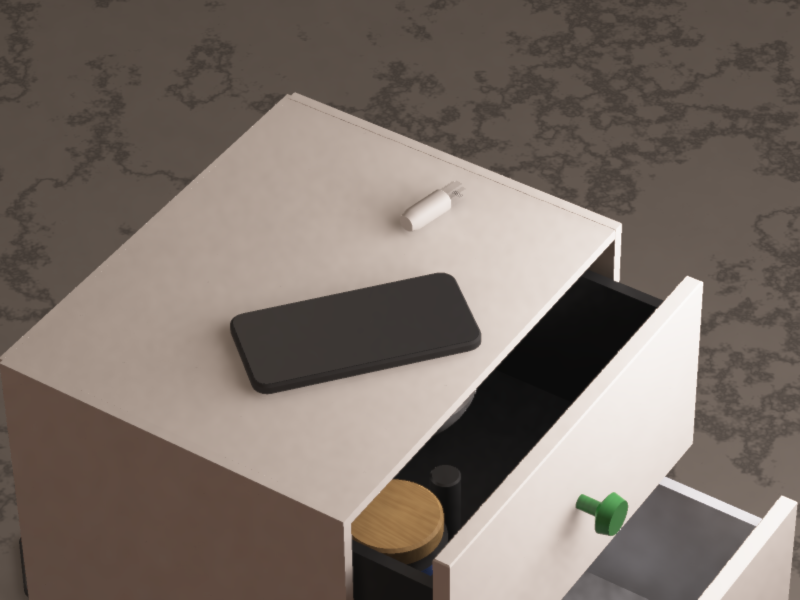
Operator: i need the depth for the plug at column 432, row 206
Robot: 213 cm
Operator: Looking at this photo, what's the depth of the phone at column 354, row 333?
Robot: 205 cm
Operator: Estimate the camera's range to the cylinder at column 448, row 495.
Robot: 211 cm
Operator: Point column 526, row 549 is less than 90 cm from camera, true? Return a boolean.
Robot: false
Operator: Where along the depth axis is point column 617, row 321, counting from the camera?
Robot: 216 cm
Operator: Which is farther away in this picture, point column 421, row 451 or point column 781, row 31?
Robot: point column 781, row 31
